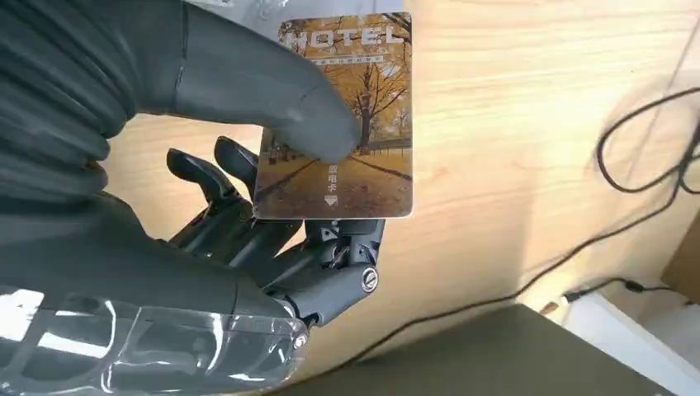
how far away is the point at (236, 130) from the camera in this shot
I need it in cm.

25.1 cm.

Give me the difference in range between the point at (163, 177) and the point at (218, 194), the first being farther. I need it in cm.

8.9 cm.

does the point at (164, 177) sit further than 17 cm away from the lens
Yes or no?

Yes.

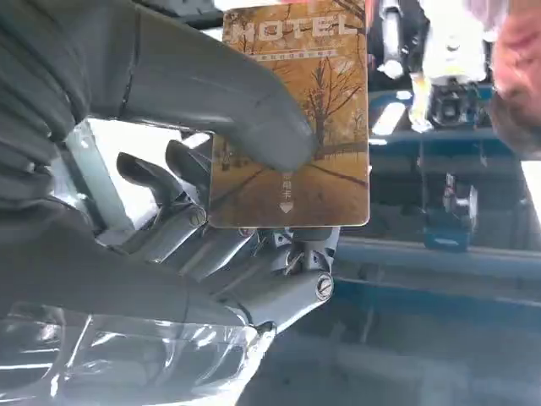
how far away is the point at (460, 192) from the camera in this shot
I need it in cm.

177.5 cm.

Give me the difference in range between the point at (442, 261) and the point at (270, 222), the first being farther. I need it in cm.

186.2 cm.

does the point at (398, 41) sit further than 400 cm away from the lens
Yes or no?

No.

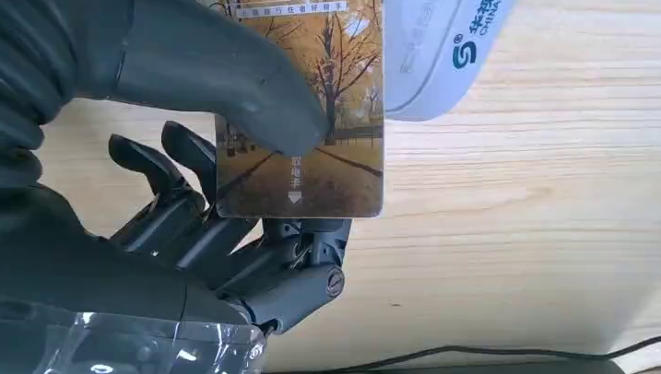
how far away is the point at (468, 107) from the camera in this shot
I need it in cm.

20.7 cm.

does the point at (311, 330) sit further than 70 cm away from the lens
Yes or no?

No.

